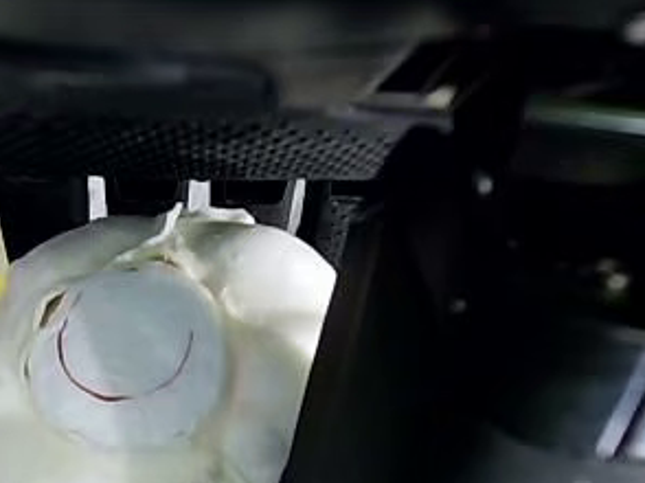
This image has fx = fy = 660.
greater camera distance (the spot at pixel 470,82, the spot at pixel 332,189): The spot at pixel 332,189
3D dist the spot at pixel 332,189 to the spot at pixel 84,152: 4.4 cm
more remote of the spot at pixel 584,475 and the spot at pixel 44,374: The spot at pixel 44,374
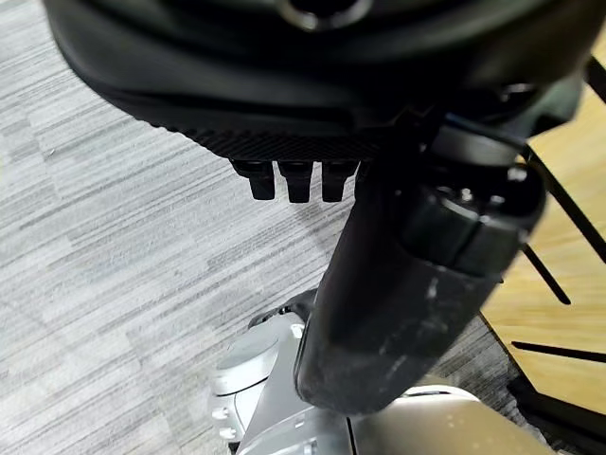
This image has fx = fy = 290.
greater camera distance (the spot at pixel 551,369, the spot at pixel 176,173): The spot at pixel 176,173
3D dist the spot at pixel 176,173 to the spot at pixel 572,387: 88.1 cm
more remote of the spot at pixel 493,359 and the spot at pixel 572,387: The spot at pixel 493,359
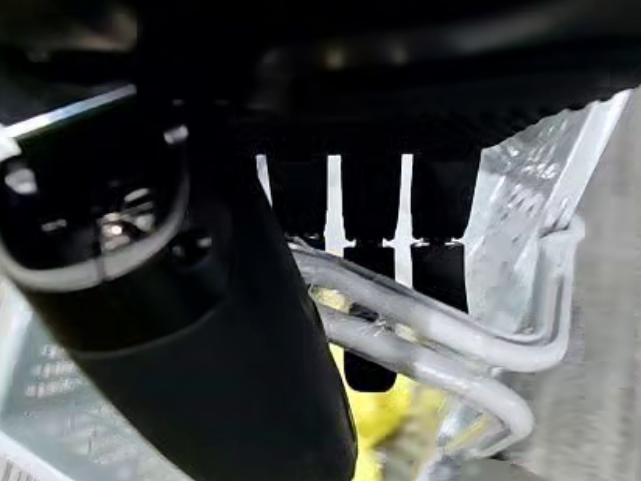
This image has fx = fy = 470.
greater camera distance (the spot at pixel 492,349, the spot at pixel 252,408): The spot at pixel 492,349
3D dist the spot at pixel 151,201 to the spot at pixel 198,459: 4.4 cm
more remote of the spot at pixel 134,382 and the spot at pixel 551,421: The spot at pixel 551,421
